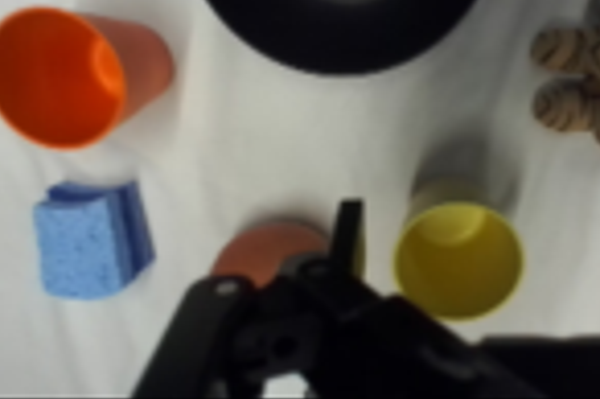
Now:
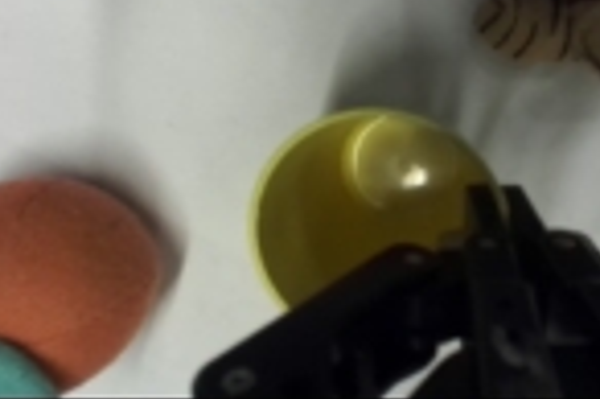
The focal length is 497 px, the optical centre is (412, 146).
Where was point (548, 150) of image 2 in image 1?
[586, 185]
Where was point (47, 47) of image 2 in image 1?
[274, 144]
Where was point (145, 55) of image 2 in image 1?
[331, 144]
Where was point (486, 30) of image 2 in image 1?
[541, 117]
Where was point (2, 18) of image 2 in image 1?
[248, 129]
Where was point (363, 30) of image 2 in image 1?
[462, 120]
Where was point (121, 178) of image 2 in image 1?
[315, 220]
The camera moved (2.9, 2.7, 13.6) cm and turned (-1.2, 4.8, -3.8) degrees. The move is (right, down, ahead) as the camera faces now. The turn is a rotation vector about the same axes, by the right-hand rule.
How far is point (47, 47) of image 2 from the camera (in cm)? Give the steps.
Match in image 1: (274, 144)
Lens distortion: small
Corrected for the turn = (274, 144) rotated by (1.2, -4.8, 3.8) degrees = (229, 123)
Parallax in x = 229 - 47 = 182 px
Pixels from centre = 229 - 412 = -183 px
Depth = (focal length · move right - pixels from centre · move ahead) / parallax = (497 · 2.9 - (-183) · 13.6) / 182 = (1441.3 - (-2488.8)) / 182 = 3930.1 / 182 = 21.6 cm
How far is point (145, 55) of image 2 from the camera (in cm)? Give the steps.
Match in image 1: (331, 144)
Lens distortion: small
Corrected for the turn = (331, 144) rotated by (1.2, -4.8, 3.8) degrees = (288, 127)
Parallax in x = 288 - 145 = 143 px
Pixels from centre = 288 - 412 = -124 px
Depth = (focal length · move right - pixels from centre · move ahead) / parallax = (497 · 2.9 - (-124) · 13.6) / 143 = (1441.3 - (-1686.4)) / 143 = 3127.7 / 143 = 21.9 cm
